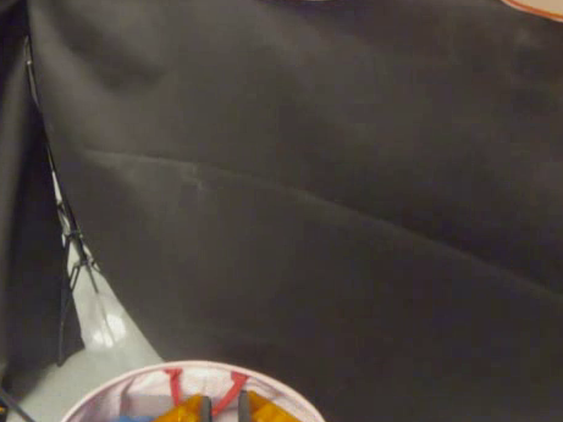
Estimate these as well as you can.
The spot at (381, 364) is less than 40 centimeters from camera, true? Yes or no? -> No
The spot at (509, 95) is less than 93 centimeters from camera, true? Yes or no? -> Yes
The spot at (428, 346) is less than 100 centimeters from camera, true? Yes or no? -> Yes
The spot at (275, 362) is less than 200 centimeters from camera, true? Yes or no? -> Yes
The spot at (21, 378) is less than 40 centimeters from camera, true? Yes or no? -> No
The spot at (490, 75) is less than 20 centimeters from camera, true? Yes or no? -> No
